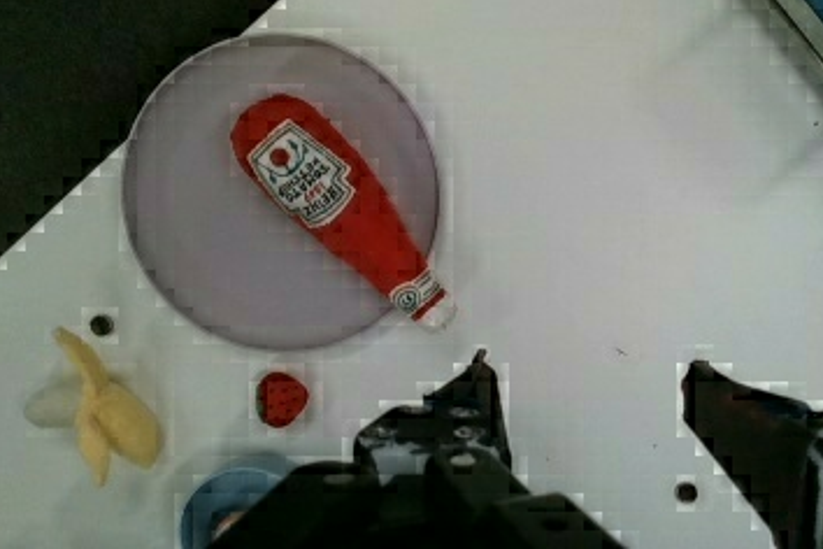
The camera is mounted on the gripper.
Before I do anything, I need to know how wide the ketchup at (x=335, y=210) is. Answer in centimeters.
6.1 cm
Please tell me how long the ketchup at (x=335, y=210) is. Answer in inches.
8.6 in
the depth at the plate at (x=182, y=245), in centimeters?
56.2 cm
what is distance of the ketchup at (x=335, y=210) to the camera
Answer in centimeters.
52.9 cm
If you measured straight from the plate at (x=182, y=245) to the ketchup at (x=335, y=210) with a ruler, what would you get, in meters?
0.132 m
